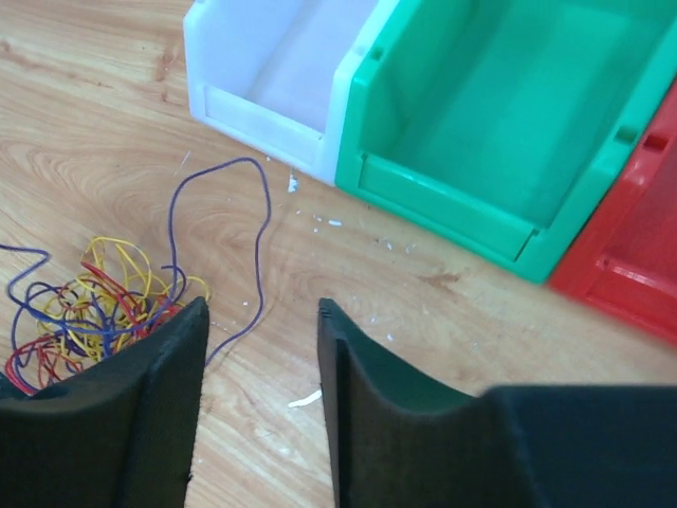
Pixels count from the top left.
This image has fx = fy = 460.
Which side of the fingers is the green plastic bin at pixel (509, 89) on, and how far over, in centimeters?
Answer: Right: 14.2 cm.
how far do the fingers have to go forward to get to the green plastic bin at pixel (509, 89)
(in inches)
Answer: 6.7 in.
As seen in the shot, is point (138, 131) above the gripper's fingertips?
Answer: Yes.
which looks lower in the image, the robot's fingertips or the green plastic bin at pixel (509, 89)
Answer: The robot's fingertips.
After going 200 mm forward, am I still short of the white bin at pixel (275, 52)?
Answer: Yes.
